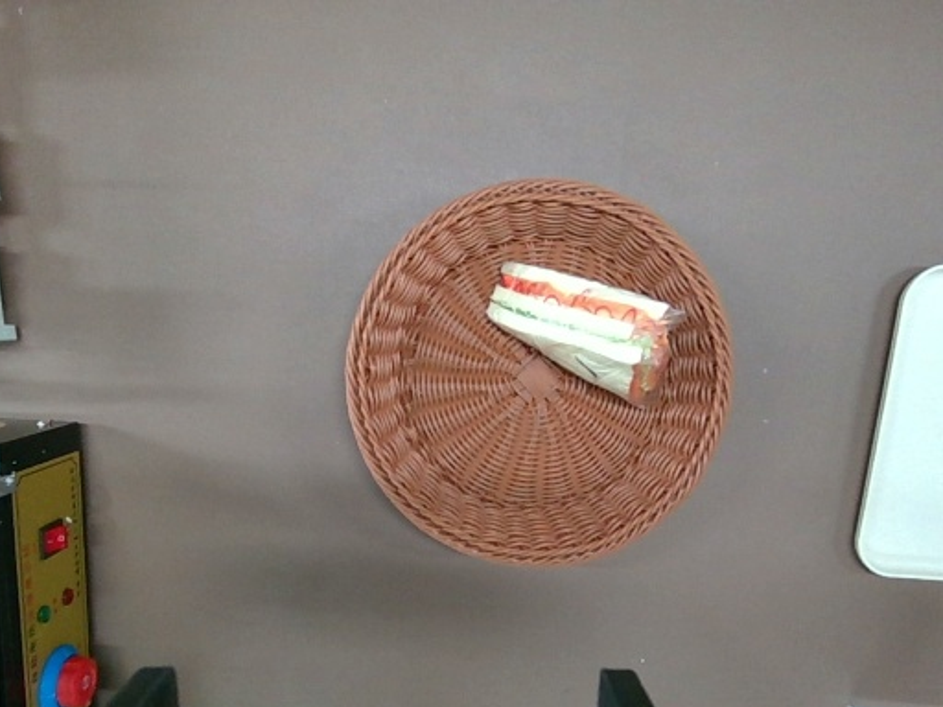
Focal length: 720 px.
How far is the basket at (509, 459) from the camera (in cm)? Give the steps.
Actual size ≈ 28.9 cm
Opposite edges: (538, 179), (538, 564)
Size in pixels = 564 - 179 = 385 px
Depth = focal length · actual size / size in pixels = 720 · 28.9 / 385 = 54.0 cm
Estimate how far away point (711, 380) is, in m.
0.543
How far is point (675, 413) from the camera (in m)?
0.569
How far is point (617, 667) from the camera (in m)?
0.640
